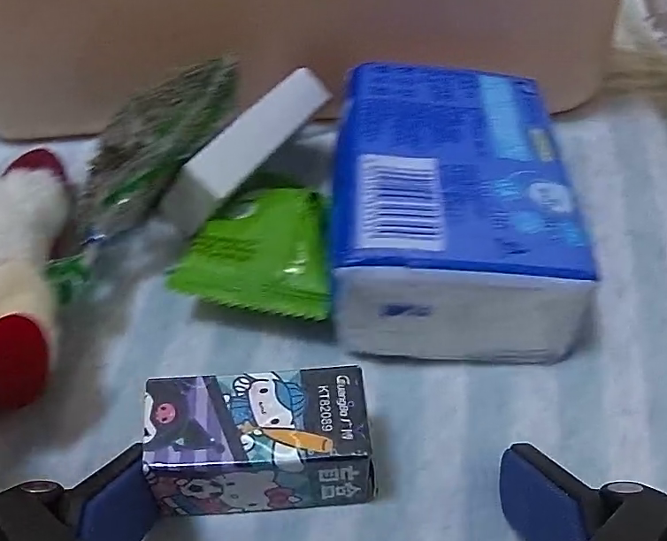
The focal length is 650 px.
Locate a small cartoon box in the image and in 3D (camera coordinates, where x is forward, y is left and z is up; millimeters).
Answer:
(257, 444), at (124, 15, -33)

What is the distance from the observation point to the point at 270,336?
0.187 metres

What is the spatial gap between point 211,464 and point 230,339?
68 mm

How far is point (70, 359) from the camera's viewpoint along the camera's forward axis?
183 mm

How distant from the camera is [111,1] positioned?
20.9 cm

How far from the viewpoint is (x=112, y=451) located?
0.163 meters

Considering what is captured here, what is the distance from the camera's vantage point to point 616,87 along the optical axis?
0.864 ft

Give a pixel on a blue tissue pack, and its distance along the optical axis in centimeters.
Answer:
(452, 223), 16.3 centimeters

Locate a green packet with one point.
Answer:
[257,256]

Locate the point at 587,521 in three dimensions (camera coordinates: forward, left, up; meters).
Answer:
(0.095, -0.041, -0.040)

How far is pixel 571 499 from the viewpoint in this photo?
0.329ft

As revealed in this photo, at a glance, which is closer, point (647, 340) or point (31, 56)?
point (647, 340)

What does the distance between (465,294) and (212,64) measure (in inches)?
4.35

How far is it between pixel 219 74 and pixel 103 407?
10.8cm

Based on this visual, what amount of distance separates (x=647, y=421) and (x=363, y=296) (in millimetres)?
85

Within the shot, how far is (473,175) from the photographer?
0.176 m

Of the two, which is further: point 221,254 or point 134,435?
point 221,254

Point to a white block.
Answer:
(250, 148)

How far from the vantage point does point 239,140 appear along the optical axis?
199 mm

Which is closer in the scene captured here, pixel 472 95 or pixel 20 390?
pixel 20 390

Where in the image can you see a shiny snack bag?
[157, 142]

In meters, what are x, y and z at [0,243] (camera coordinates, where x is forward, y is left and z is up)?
(0.152, 0.084, 0.008)
